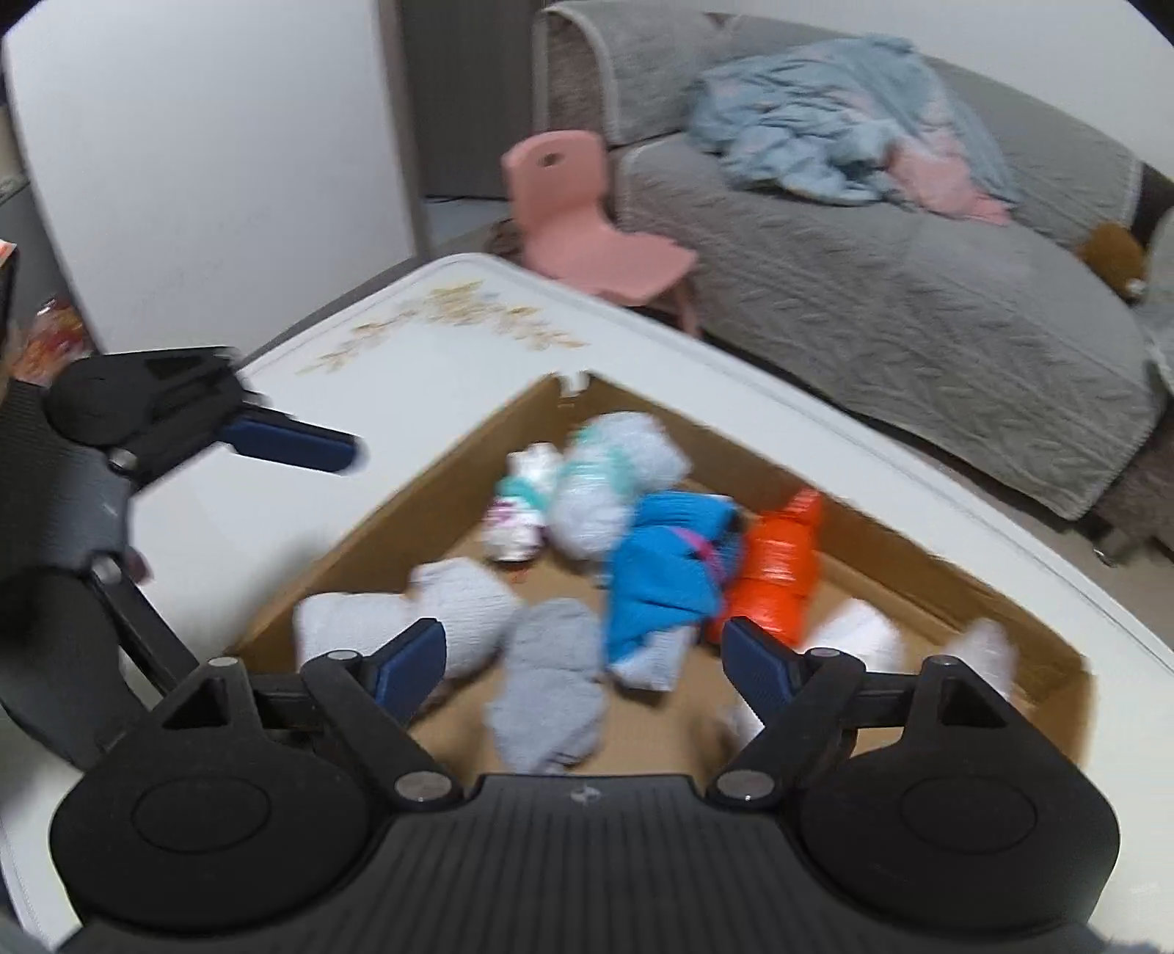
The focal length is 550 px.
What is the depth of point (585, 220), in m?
1.021
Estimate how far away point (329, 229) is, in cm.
110.7
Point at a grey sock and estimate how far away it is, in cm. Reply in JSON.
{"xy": [544, 720], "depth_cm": 18.7}
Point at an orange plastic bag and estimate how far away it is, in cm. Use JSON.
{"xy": [776, 581], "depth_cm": 22.0}
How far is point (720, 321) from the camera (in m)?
1.071
